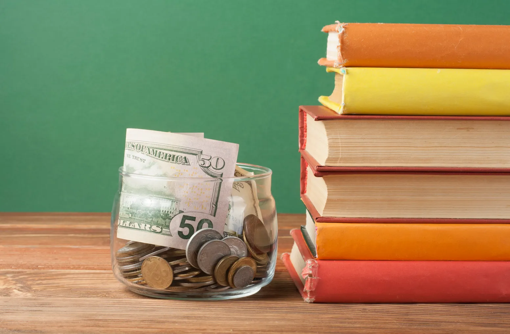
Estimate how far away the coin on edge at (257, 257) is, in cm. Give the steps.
Endpoints: (243, 232), (265, 265)
Physical span ≈ 2.5 cm
Span in the image = √((265 - 243)² + (265 - 232)²) = 40 px
Focal length ≈ 1240 px
Depth = focal length · physical span / span in the image = 1240 · 2.5 / 40 = 77.5 cm
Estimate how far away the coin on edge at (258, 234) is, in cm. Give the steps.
Endpoints: (247, 215), (263, 253)
Physical span ≈ 2.6 cm
Span in the image = √((263 - 247)² + (253 - 215)²) = 41 px
Depth = focal length · physical span / span in the image = 1240 · 2.6 / 41 = 78.6 cm
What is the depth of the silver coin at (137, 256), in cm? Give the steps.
Endpoints: (116, 257), (155, 250)
Physical span ≈ 2.4 cm
Span in the image = √((155 - 116)² + (257 - 250)²) = 40 px
Depth = focal length · physical span / span in the image = 1240 · 2.4 / 40 = 74.4 cm
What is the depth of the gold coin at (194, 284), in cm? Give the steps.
Endpoints: (178, 284), (215, 282)
Physical span ≈ 2.3 cm
Span in the image = √((215 - 178)² + (284 - 282)²) = 37 px
Depth = focal length · physical span / span in the image = 1240 · 2.3 / 37 = 77.1 cm
